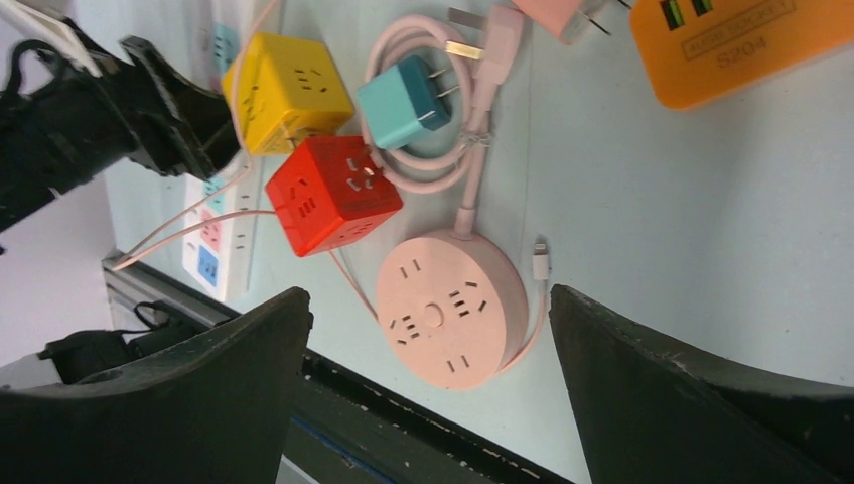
- Which is it for the white power strip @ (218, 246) to reach the yellow cube @ (294, 105): farther from the camera, or closer to it?
= closer
- relative to the white power strip, is the yellow cube @ (294, 105) down or up in the photo
= up
- is the teal adapter right of the gripper? (Y/N)
= N
- Horizontally in the image, is the white power strip on the left or the right of the teal adapter?
= left
- is the white power strip closer to the camera than the teal adapter or farther? one word please
= farther
